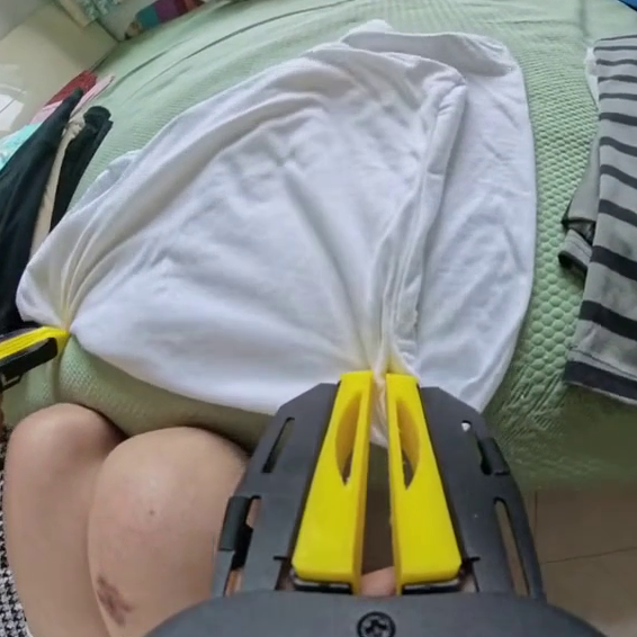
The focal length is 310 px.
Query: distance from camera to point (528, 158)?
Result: 17 cm.
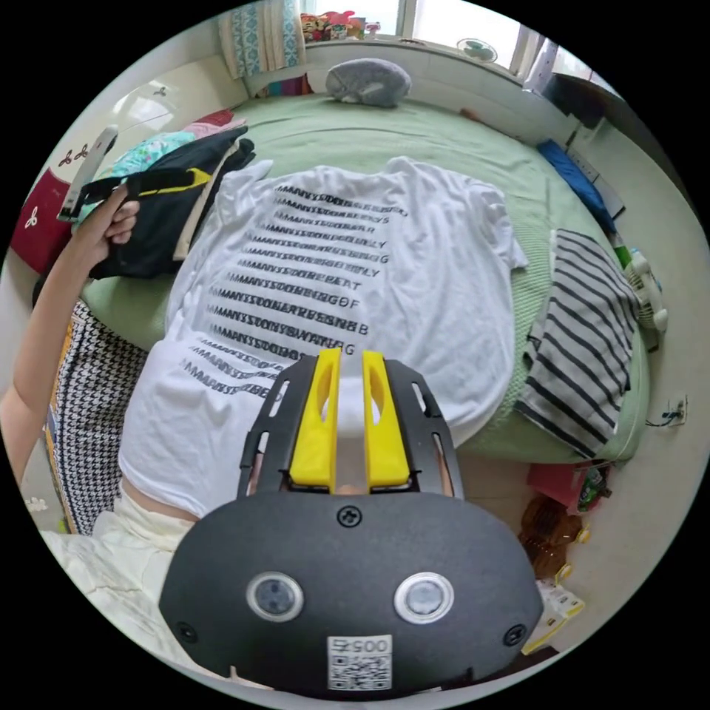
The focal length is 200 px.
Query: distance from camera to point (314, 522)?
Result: 4 cm.
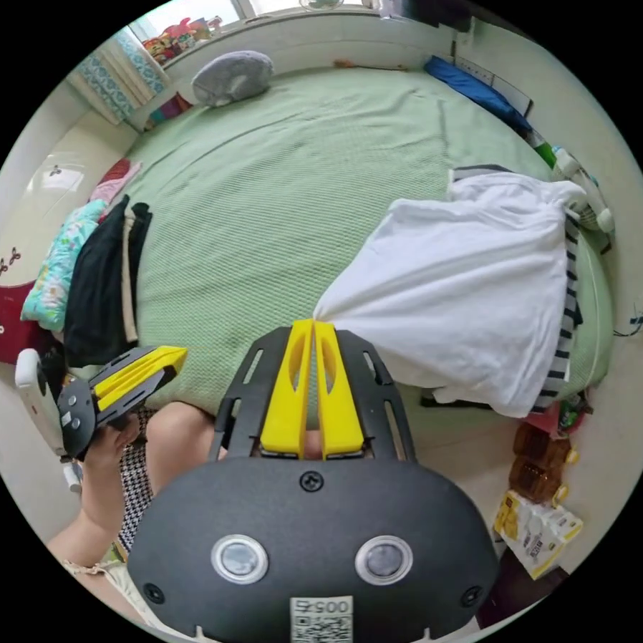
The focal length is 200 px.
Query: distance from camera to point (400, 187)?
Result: 27 cm.
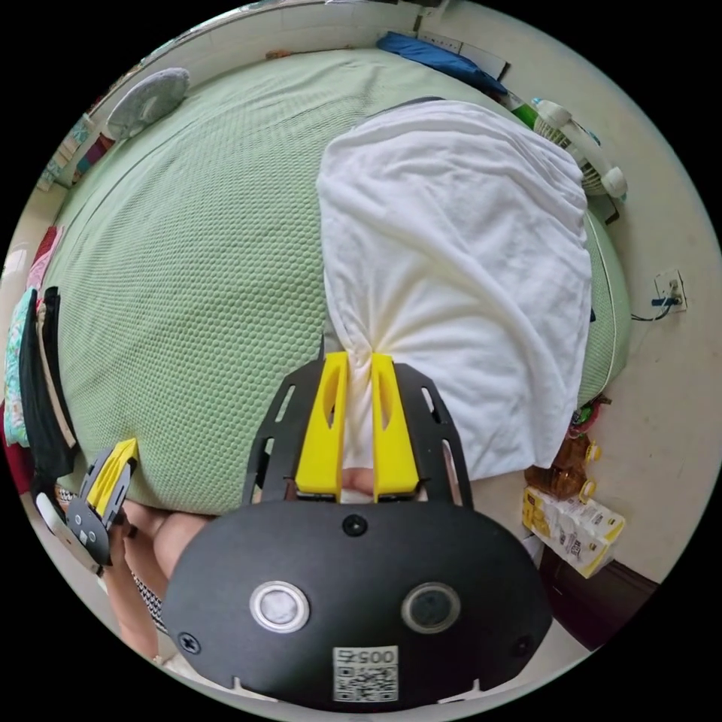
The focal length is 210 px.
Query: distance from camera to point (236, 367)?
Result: 15 cm.
